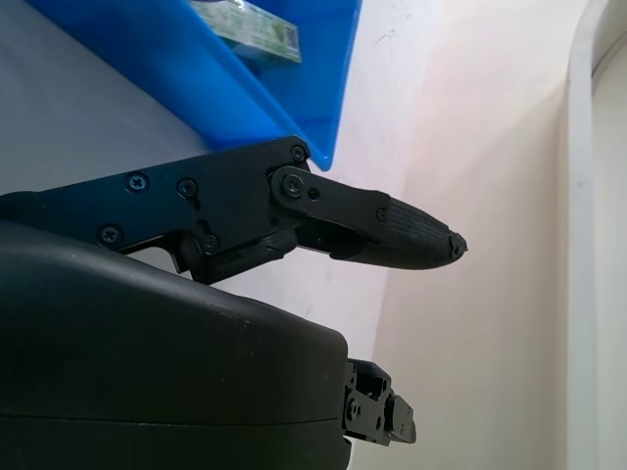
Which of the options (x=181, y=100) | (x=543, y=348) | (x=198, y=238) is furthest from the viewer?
(x=543, y=348)

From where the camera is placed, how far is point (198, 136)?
0.242 m

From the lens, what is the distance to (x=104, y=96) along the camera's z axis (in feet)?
0.619

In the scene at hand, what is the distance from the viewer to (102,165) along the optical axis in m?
0.188

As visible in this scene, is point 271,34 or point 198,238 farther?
point 271,34

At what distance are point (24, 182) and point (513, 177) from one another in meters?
0.568

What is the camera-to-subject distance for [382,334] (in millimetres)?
537

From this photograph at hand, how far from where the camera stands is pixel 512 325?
49.8 cm

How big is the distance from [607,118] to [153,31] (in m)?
0.656

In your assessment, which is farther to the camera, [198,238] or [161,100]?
[161,100]

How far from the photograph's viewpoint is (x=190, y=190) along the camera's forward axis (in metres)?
0.076

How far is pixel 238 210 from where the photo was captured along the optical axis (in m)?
0.080

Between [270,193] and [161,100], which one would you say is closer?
[270,193]

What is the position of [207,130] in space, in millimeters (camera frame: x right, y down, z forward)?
(-70, -65, 236)

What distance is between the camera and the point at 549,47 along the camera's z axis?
600 millimetres

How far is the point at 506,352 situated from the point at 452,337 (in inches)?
2.71

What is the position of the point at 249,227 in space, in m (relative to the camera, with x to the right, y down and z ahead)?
(-0.015, -0.002, 0.081)

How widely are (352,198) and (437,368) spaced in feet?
1.569

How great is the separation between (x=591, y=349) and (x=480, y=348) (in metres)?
0.152

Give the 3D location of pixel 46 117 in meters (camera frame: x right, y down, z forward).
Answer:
(-0.121, -0.052, 0.167)

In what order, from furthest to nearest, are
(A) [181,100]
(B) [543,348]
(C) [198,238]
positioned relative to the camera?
(B) [543,348], (A) [181,100], (C) [198,238]

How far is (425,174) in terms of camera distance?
594mm

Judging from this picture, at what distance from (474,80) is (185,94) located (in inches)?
21.74
